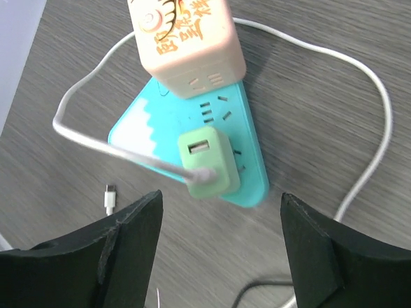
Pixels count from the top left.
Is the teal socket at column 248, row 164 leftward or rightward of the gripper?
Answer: Right
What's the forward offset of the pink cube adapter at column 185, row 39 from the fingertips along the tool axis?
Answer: 6.7cm
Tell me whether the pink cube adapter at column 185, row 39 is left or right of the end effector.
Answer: Left
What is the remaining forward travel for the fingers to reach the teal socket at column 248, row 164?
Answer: 4.5cm
